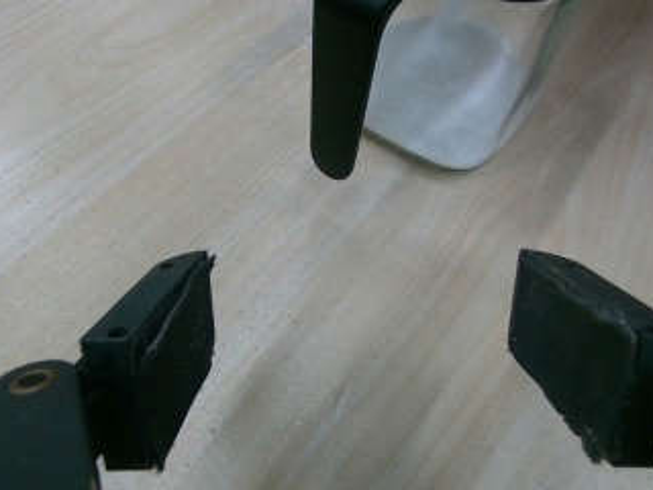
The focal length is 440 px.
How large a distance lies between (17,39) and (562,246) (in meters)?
0.25

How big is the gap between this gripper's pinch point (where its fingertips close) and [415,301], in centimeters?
3.3

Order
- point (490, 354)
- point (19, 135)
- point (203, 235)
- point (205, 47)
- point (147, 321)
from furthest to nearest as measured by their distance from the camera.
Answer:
1. point (205, 47)
2. point (19, 135)
3. point (203, 235)
4. point (490, 354)
5. point (147, 321)

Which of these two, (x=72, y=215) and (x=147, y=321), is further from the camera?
(x=72, y=215)

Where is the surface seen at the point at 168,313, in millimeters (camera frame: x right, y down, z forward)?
(-27, 12, 75)

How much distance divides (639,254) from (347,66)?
117 millimetres

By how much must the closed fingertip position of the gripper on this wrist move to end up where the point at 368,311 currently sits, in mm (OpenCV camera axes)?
(3, 13, 24)

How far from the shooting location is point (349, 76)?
0.365ft

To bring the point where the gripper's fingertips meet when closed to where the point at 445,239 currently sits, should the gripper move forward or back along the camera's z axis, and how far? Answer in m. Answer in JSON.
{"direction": "forward", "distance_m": 0.037}

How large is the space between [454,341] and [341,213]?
0.06 m

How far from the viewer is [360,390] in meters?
0.12

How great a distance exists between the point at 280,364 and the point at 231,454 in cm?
2.7

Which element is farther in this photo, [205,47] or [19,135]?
[205,47]

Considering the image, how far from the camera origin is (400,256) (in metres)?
0.15

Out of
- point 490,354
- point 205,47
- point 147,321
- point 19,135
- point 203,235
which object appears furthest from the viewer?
point 205,47

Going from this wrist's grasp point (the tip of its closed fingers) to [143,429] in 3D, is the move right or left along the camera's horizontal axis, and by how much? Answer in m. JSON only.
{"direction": "left", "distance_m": 0.037}

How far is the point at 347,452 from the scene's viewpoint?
0.384 feet

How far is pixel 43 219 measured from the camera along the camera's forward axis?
0.506 feet

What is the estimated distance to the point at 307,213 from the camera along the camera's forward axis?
0.16 metres

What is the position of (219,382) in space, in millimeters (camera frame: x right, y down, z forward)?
(-31, 39, 126)

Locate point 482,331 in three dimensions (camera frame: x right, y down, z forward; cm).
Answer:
(4.7, 2.6, 13.4)

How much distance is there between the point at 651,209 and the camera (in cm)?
15.7

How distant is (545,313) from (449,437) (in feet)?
0.18

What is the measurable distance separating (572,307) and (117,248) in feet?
0.44

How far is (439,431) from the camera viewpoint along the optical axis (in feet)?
0.39

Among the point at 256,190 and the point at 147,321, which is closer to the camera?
the point at 147,321

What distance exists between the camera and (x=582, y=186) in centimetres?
16.2
